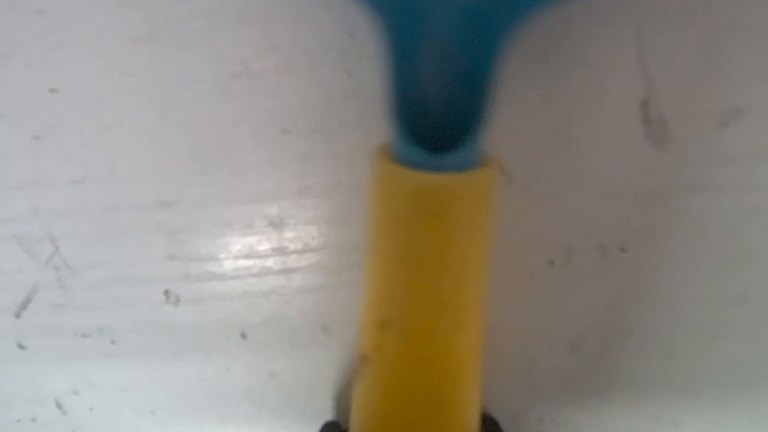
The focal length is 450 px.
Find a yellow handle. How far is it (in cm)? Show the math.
Location: (417, 382)
Endpoints: (358, 367), (480, 378)
Size in the image = √((480 - 358)² + (378 - 367)²) = 122 px
Actual size ≈ 2.1 cm
Depth = focal length × actual size / size in the image = 450 × 2.1 / 122 = 7.7 cm
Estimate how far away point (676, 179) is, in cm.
7.0
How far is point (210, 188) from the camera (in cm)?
7.6
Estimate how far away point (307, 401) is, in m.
0.095
